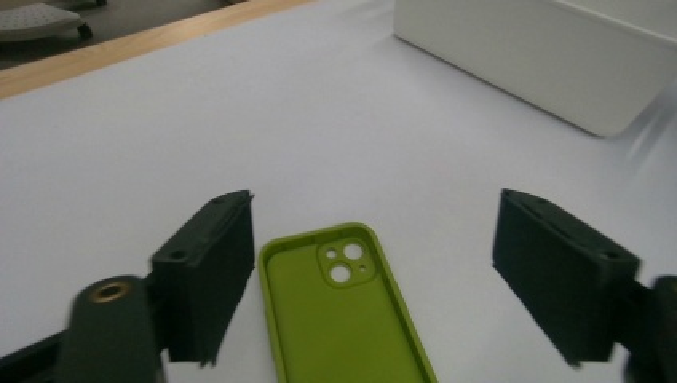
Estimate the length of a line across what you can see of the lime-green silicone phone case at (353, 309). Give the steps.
True span ≈ 7.6 cm
Edges: (269, 326), (402, 300)
Apparent span = √((402 − 269)² + (326 − 300)²) = 136 px
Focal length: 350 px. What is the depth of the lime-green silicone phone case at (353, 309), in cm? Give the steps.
Depth = focal length × true span / apparent span = 350 × 7.6 / 136 = 19.6 cm
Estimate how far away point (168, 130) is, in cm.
29.4
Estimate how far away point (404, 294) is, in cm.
21.0
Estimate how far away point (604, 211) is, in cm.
26.0
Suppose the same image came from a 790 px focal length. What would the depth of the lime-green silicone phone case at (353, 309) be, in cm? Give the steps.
Depth = focal length × true span / apparent span = 790 × 7.6 / 136 = 44.1 cm
